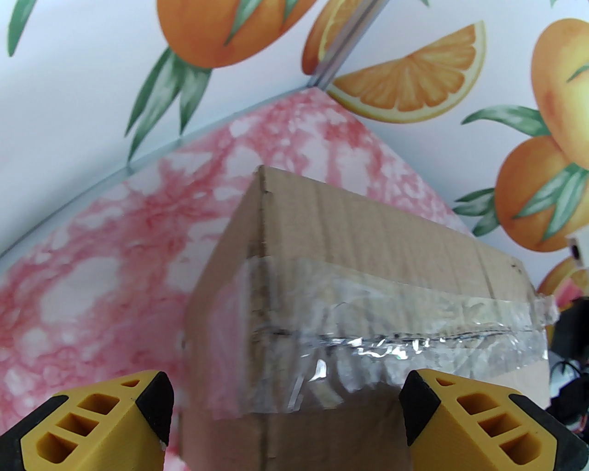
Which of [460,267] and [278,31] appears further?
[278,31]

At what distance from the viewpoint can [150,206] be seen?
0.889 feet

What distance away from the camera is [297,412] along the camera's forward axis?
0.082 metres

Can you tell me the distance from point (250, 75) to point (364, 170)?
222 mm

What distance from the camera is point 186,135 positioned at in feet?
1.164

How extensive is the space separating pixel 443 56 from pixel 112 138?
538 mm

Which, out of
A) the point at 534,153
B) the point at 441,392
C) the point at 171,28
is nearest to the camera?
the point at 441,392

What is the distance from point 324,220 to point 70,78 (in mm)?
199

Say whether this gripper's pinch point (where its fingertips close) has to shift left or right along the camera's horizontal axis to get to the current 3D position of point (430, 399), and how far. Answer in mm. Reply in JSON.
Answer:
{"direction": "right", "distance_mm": 46}

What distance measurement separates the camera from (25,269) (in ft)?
0.600

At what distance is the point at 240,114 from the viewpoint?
415mm

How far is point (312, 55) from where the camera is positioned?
18.69 inches

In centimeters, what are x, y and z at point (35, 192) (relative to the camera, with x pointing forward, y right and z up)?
(19.3, -21.4, 3.8)

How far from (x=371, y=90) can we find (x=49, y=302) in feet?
2.015

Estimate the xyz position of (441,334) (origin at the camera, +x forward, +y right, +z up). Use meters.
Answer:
(0.115, 0.066, -0.041)

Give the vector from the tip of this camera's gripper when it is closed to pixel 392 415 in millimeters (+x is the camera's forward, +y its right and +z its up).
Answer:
(1, 43, -18)

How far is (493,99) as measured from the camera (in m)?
0.422

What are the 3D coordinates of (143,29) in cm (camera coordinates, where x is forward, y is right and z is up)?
(17.4, -10.9, 15.8)

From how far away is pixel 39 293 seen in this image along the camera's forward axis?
0.182 m

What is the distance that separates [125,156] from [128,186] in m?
0.041

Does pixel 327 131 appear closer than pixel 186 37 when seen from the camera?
No

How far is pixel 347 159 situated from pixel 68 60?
0.399m

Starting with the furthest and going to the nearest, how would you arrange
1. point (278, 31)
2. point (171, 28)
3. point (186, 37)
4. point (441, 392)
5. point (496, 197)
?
point (496, 197), point (278, 31), point (186, 37), point (171, 28), point (441, 392)

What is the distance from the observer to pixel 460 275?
141mm

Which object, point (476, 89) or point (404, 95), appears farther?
point (404, 95)

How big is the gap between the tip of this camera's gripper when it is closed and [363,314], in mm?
39

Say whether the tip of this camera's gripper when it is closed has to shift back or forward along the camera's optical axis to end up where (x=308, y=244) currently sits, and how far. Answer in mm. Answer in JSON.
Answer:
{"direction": "forward", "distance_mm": 20}
